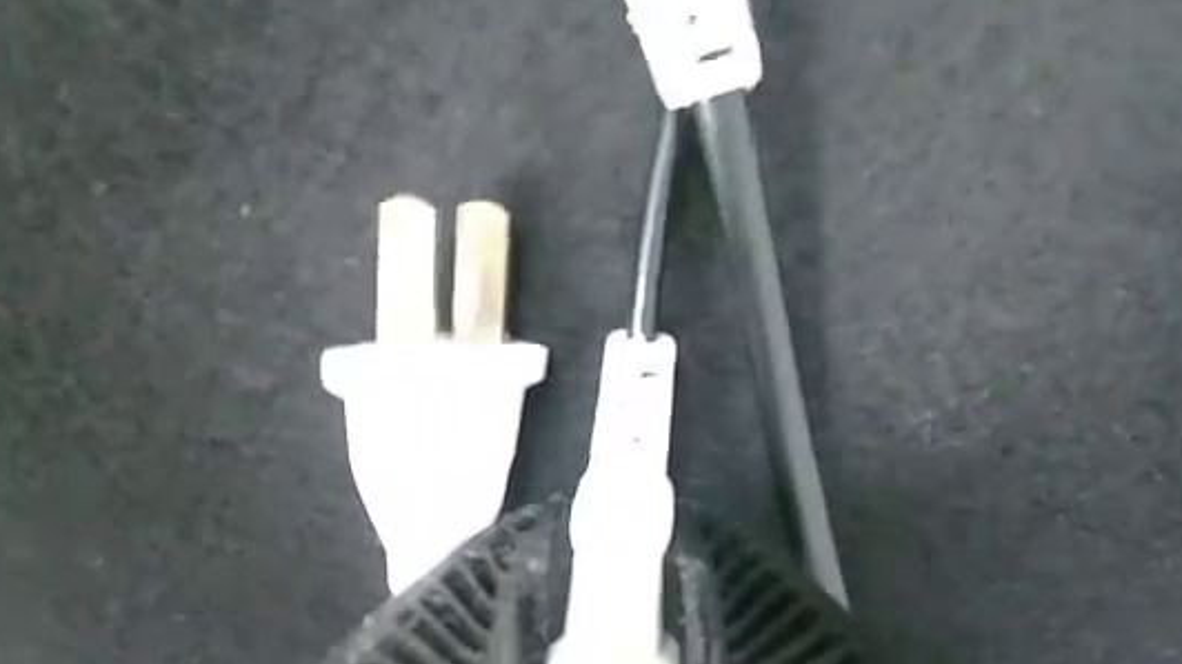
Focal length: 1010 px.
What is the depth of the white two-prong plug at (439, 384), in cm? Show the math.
Actual size ~ 3.8 cm
Endpoints: (388, 201), (479, 529)
Size in the image = sqrt((479 - 388)**2 + (529 - 201)**2) = 340 px
Depth = focal length * actual size / size in the image = 1010 * 3.8 / 340 = 11.3 cm
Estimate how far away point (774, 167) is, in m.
0.109
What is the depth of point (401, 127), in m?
0.109
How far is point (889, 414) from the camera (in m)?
0.118
